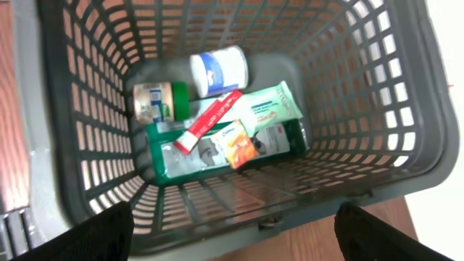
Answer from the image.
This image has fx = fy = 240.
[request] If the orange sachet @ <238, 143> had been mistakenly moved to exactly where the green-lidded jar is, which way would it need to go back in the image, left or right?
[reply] right
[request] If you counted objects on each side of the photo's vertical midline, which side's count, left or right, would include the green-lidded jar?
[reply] left
